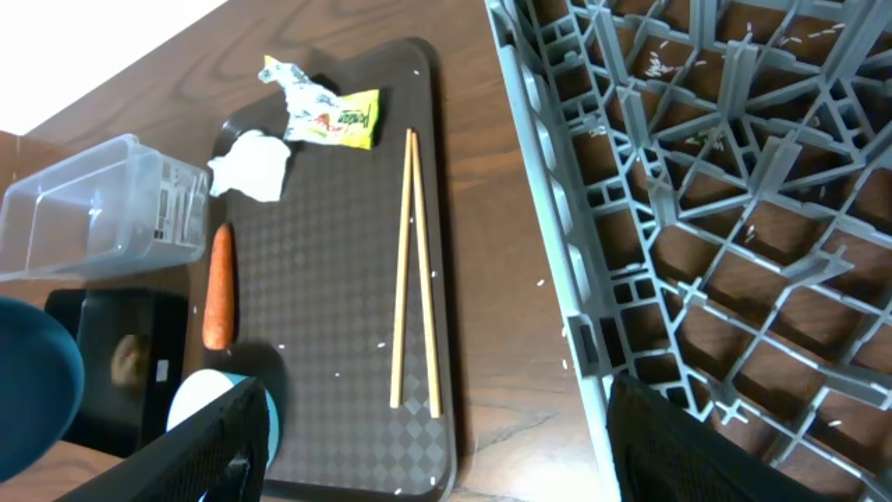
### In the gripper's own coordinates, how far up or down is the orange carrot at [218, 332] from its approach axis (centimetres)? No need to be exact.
Move the gripper 20cm down.

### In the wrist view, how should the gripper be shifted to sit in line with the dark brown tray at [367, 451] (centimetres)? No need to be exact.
You'd go 6cm left and 24cm down.

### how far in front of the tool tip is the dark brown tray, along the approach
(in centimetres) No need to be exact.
I'd say 20cm.

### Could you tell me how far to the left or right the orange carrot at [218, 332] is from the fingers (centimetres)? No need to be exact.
That's 23cm left.

